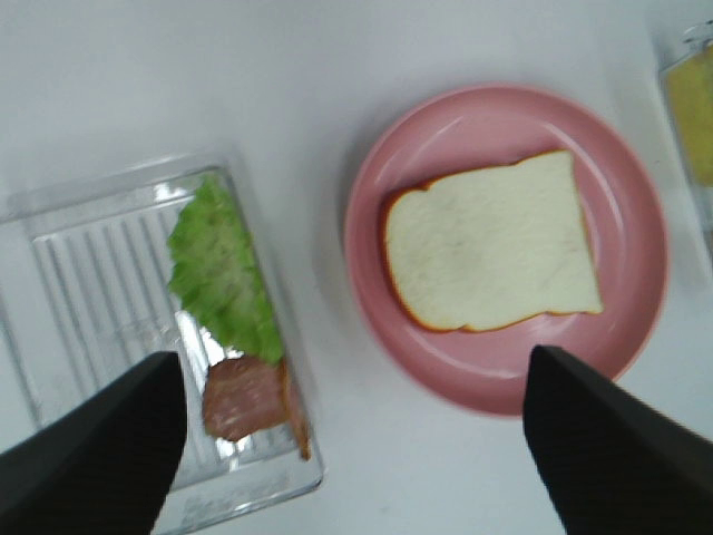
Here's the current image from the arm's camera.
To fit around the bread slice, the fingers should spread 13.1 centimetres.
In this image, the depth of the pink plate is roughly 36.2 centimetres.
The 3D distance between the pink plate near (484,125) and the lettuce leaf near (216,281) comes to 19.8 centimetres.
